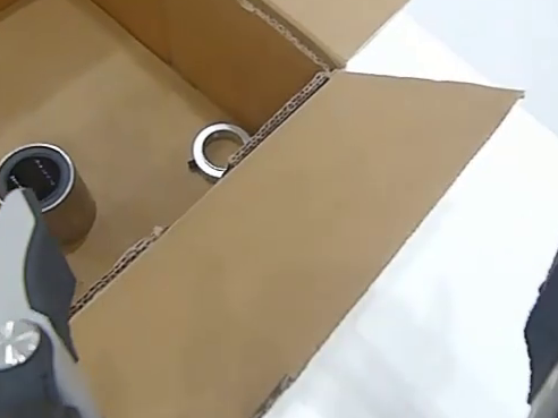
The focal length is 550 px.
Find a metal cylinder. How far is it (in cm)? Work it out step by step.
Pixel: (45, 171)
Opposite edges: (3, 158), (94, 221)
Span in pixels = sqrt((94 - 3)**2 + (221 - 158)**2) = 111 px
Physical span ~ 7.3 cm
Distance from the camera = focal length * physical span / span in pixels = 550 * 7.3 / 111 = 36.2 cm
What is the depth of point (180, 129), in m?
0.460
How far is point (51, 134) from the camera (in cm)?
43.8
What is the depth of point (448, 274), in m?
0.453
